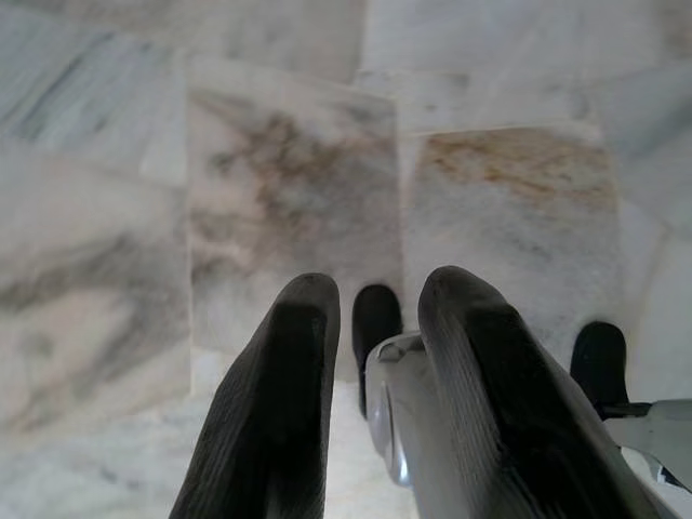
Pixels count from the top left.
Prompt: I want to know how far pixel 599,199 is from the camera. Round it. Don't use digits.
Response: Sixty-four centimetres

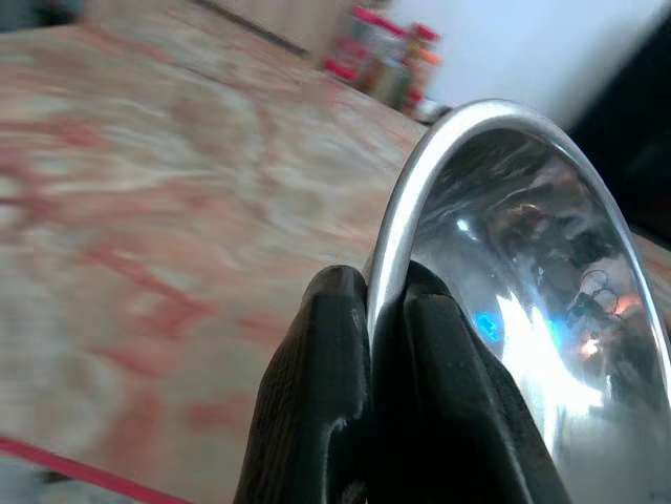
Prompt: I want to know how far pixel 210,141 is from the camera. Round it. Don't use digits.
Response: Forty-seven centimetres

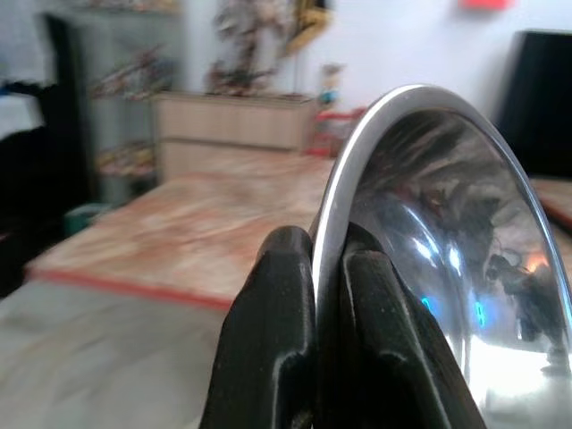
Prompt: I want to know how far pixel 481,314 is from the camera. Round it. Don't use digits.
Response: Eighteen centimetres

